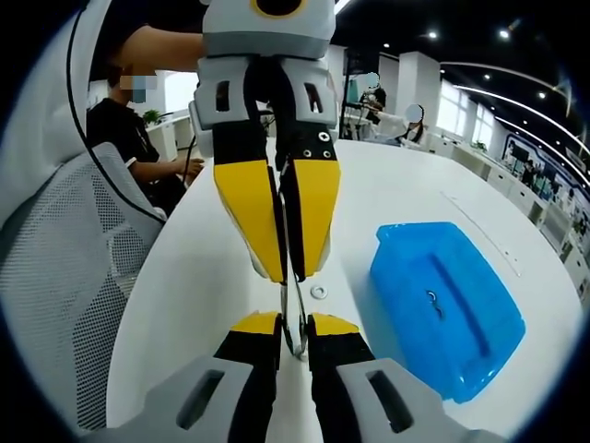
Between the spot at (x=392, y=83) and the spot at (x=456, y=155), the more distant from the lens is the spot at (x=392, y=83).
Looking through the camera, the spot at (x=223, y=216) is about 10 inches away.
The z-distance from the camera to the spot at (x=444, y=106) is 118 inches.
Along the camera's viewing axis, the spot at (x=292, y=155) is 3 inches out.
